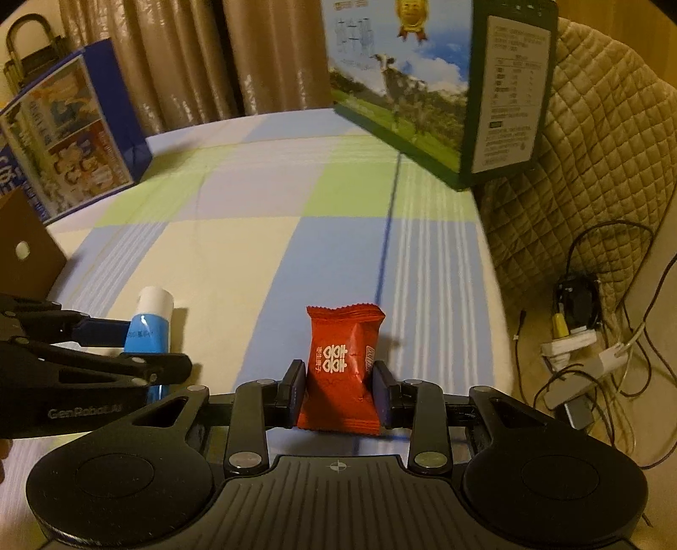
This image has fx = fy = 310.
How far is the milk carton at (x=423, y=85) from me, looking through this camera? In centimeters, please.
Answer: about 23.7 cm
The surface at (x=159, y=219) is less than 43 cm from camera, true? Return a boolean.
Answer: true
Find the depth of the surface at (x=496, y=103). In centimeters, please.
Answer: about 21.0 cm
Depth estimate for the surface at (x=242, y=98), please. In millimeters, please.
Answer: about 1248 mm
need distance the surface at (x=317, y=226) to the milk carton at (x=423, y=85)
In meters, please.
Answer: about 0.166 m
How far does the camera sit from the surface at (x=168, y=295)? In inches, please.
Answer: about 8.1 in
